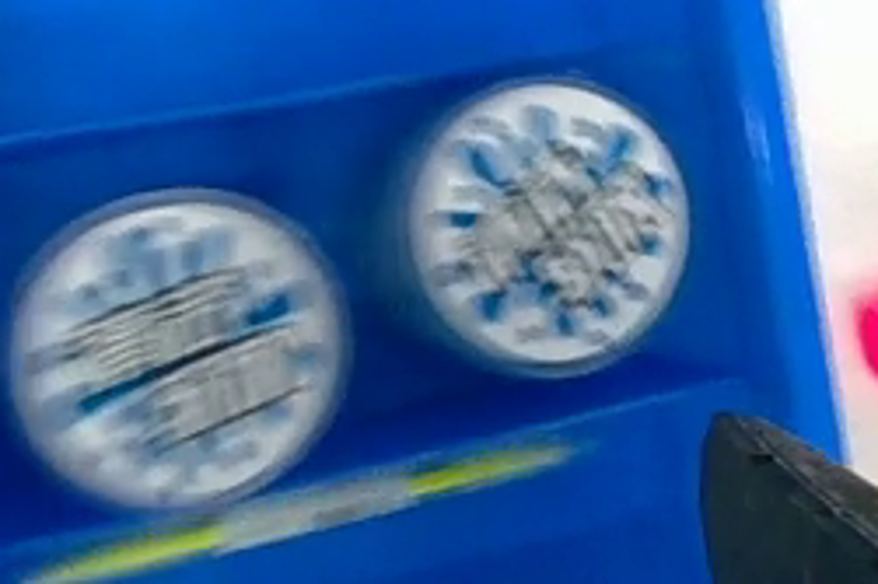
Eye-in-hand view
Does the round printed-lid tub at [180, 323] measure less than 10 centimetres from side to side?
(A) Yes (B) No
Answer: (A) Yes
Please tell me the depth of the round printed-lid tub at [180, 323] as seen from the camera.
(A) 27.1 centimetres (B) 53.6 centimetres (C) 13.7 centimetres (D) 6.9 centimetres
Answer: (A) 27.1 centimetres
